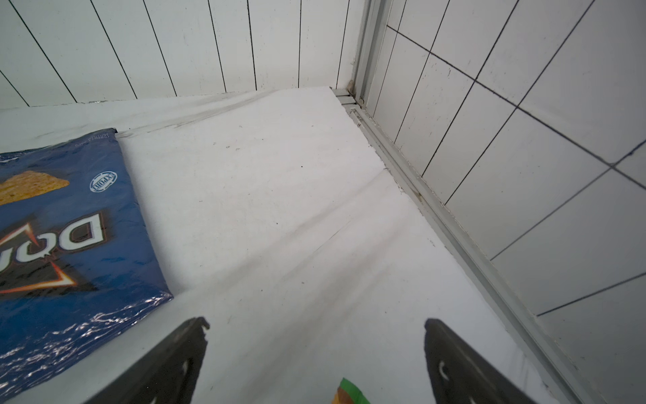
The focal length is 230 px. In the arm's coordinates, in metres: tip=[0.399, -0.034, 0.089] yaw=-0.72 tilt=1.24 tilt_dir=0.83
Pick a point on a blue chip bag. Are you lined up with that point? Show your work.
Blue chip bag: pixel (81, 278)
Going straight down, the gripper lands at: (309, 369)
Error right in the picture ~ -0.155 m
Error up in the picture ~ 0.040 m
Picture right, in the arm's axes = (cos(yaw), sin(yaw)) = (cos(-0.72), sin(-0.72)) = (0.752, -0.659)
Picture up, in the arm's axes = (-sin(yaw), cos(yaw)) = (0.659, 0.752)
Move = error right * picture right + error up * picture up = -0.155 * (0.752, -0.659) + 0.040 * (0.659, 0.752) = (-0.090, 0.132) m
Target = tip + move = (0.399, -0.034) + (-0.090, 0.132) = (0.309, 0.098) m
Length of the move = sqrt((-0.090)**2 + 0.132**2) = 0.160 m
Lined up (within 0.02 m)? 0.160 >= 0.02, so no
